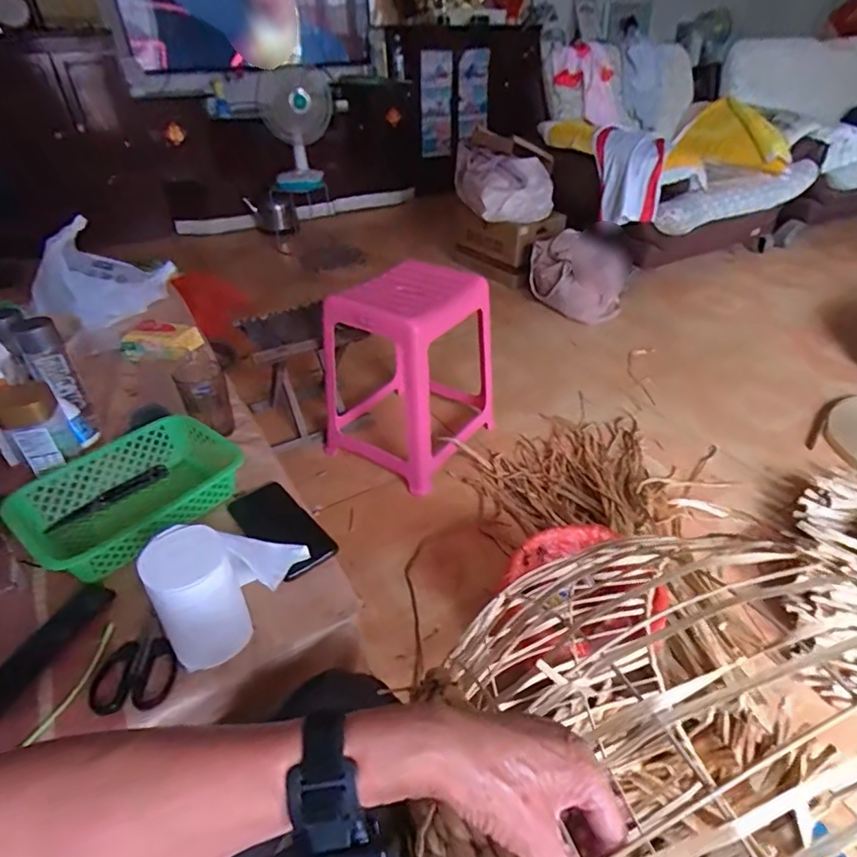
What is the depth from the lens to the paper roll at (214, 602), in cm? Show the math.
Edge pixels: (136, 558), (309, 557)
Physical size across the line of sight: about 17.9 cm
Size in pixels = sqrt((309 - 136)^2 + (558 - 557)^2) = 173 px
Focal length: about 530 px
Distance from the camera = focal length * physical size / size in pixels = 530 * 17.9 / 173 = 54.8 cm
